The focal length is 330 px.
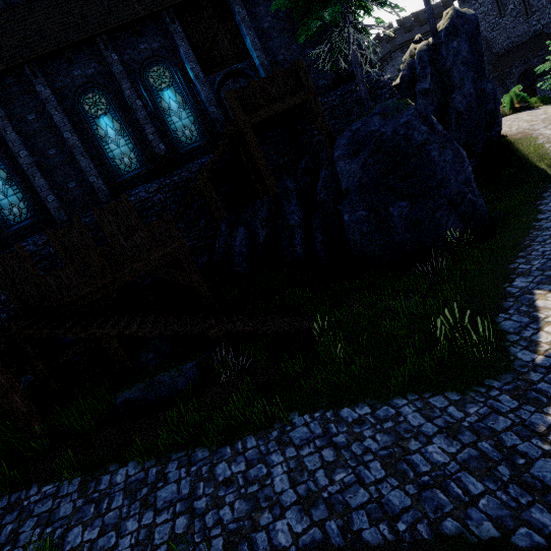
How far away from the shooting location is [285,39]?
601 inches

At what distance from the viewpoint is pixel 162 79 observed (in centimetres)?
1400

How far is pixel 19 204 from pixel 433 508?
16580 millimetres

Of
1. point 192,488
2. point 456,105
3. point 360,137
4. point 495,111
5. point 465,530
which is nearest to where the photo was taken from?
point 465,530

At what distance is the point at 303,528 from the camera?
4.95m

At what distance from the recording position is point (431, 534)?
14.9ft

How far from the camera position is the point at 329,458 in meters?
6.05

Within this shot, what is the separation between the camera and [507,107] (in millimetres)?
24574

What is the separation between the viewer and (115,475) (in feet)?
22.7

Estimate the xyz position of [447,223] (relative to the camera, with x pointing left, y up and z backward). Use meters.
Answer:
(-6.67, 2.06, -13.12)

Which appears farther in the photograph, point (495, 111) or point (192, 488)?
point (495, 111)

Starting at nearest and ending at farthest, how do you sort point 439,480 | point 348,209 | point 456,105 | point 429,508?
1. point 429,508
2. point 439,480
3. point 348,209
4. point 456,105

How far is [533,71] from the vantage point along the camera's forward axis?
34144 millimetres

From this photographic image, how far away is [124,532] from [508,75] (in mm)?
47321

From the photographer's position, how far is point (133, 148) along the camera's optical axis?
13997 mm

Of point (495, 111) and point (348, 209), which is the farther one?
point (495, 111)

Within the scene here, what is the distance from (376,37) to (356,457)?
184 feet

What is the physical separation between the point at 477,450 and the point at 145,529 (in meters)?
5.72

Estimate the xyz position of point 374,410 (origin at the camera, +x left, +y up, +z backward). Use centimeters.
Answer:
(-205, -281, -698)

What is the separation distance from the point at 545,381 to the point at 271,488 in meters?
5.36

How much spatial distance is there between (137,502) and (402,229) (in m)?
12.1

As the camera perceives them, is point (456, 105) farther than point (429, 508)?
Yes

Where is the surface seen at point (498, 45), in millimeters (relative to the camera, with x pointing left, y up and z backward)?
(-22754, 23670, -34612)
